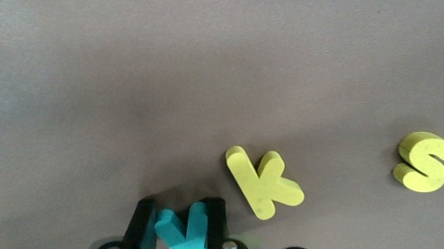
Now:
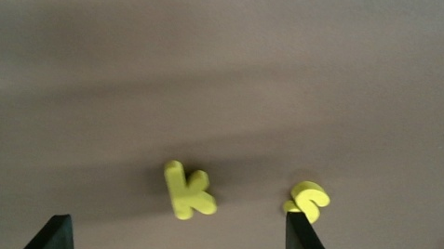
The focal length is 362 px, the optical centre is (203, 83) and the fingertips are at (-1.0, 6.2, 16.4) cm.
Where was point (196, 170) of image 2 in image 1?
[265, 153]
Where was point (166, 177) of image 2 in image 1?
[231, 169]
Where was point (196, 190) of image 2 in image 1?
[272, 178]
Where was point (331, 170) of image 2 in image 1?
out of view
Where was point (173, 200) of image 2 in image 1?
[248, 196]
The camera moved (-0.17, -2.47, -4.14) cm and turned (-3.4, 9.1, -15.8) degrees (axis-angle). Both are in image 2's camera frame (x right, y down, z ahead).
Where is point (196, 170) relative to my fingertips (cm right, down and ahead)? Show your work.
Match in image 1: (265, 153)
Lens distortion: small
Corrected for the turn = (265, 153) rotated by (3.4, -9.1, 15.8) degrees = (189, 137)
Shift in y = 137 - 170 = -33 px
Pixels from centre = 137 - 83 = 54 px
Depth = (focal length × move down - pixels from centre × move ahead) / shift = (362 × (-2.47) - 54 × (-4.14)) / (-33) = (-894.14 - (-223.56)) / (-33) = -670.58 / (-33) = 20.3 cm
Right of the camera = (x - centre x) × depth / focal length = (196 - 203) × 20.3 / 362 = -0.4 cm
Down from the camera = (y - centre y) × depth / focal length = (170 - 83) × 20.3 / 362 = 4.9 cm
From the fingertips = (right, down, depth) - fingertips = (-0.4, 4.9, 20.3) - (-1.0, 6.2, 16.4) = (0.6, -1.3, 3.9) cm
Is that point where the fingertips would close? no
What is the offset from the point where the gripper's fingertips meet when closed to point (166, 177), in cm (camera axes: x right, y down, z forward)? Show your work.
Match in image 1: (231, 169)
Lens distortion: small
Corrected for the turn = (231, 169) rotated by (3.4, -9.1, 15.8) degrees = (153, 144)
Shift in y = 144 - 177 = -33 px
Pixels from centre = 144 - 83 = 61 px
Depth = (focal length × move down - pixels from centre × move ahead) / shift = (362 × (-2.47) - 61 × (-4.14)) / (-33) = (-894.14 - (-252.54)) / (-33) = -641.6 / (-33) = 19.4 cm
Right of the camera = (x - centre x) × depth / focal length = (166 - 203) × 19.4 / 362 = -2.0 cm
Down from the camera = (y - centre y) × depth / focal length = (177 - 83) × 19.4 / 362 = 5.0 cm
From the fingertips = (right, down, depth) - fingertips = (-2.0, 5.0, 19.4) - (-1.0, 6.2, 16.4) = (-1.0, -1.2, 3.0) cm
Is that point where the fingertips would close? no
